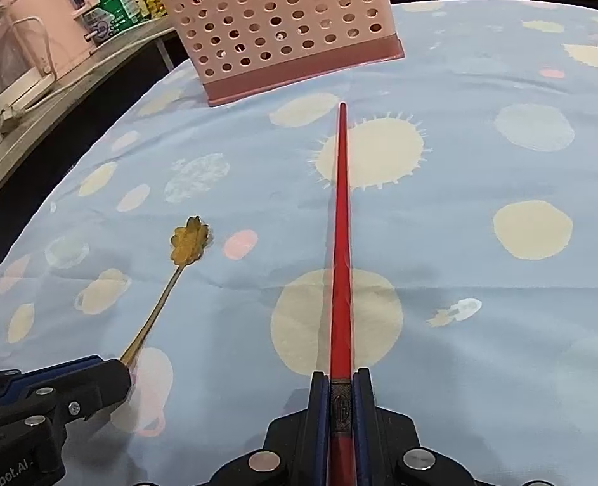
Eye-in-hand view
pixel 597,351 depth (from camera) - 10.3 cm
pixel 201,140 distance from lens - 30.4 cm
pixel 245,277 observed depth - 18.2 cm
distance pixel 245,277 to pixel 597,351 - 15.1 cm
farther from camera (pixel 305,246 vs pixel 242,218) - pixel 242,218
camera range to pixel 437,204 - 17.4 cm
range to pixel 569,465 - 8.3 cm
Distance (pixel 305,246, pixel 242,218) - 4.8 cm
